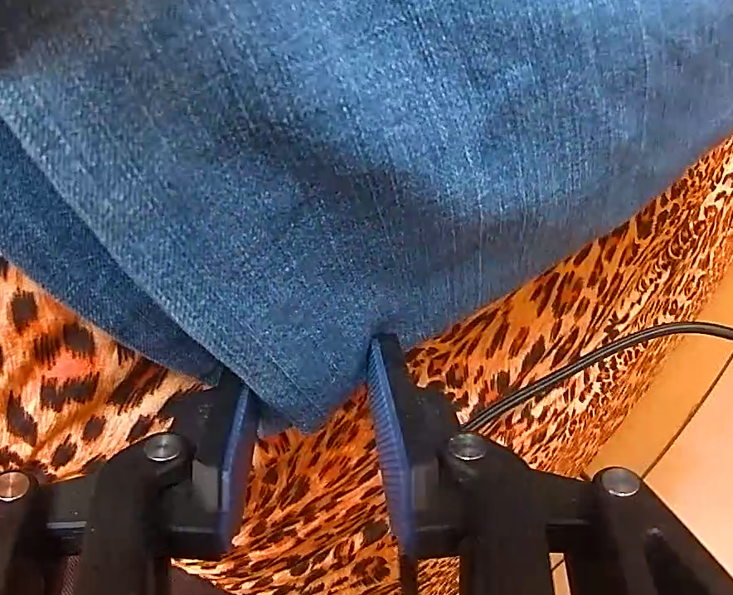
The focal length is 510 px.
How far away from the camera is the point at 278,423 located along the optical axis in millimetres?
121

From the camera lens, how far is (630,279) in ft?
0.883

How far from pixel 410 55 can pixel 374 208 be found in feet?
0.104

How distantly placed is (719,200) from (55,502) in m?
0.439

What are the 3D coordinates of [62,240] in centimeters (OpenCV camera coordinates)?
(-5.6, -0.9, 8.2)

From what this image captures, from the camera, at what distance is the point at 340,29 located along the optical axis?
8.0cm

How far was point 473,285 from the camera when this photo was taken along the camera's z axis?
13.5cm

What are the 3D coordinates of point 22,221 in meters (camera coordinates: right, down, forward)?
(-0.061, -0.012, 0.076)

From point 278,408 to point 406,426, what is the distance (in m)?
0.037

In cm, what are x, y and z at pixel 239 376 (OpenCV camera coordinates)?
(-2.7, 1.7, 10.6)

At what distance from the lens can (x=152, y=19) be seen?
0.065 metres

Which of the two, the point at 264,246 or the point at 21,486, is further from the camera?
the point at 264,246

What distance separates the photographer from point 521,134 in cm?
10.8

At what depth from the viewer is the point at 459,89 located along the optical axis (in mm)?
95

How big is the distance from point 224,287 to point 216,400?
0.024 meters

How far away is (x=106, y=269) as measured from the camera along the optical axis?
9.0 cm

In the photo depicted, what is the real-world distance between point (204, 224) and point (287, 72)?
3.1cm

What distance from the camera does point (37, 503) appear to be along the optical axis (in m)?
0.067

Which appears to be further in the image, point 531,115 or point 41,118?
point 531,115

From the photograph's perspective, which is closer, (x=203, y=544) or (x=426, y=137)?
(x=203, y=544)
